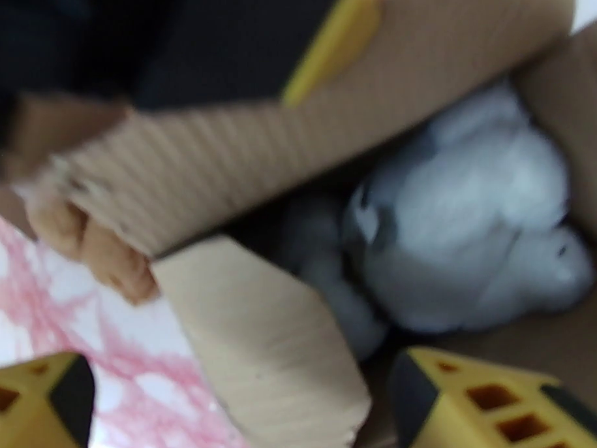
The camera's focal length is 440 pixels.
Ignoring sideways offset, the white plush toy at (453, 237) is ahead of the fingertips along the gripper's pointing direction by 9.5 cm.
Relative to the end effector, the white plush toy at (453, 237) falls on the right.
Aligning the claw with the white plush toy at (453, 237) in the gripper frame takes 9.9 cm right and 3.2 cm down.
